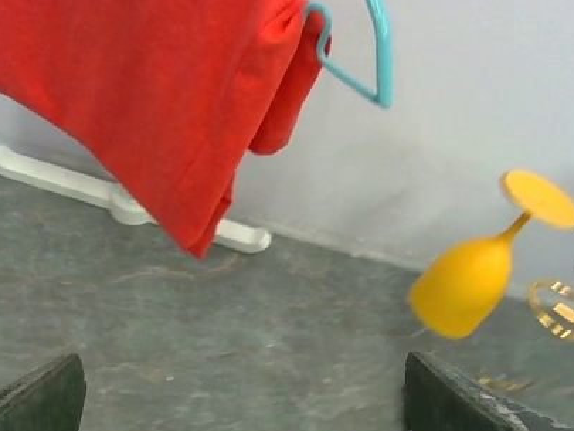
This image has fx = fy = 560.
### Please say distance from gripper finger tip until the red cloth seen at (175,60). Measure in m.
0.322

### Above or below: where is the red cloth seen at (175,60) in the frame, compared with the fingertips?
above

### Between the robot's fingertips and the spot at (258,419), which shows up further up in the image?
the robot's fingertips

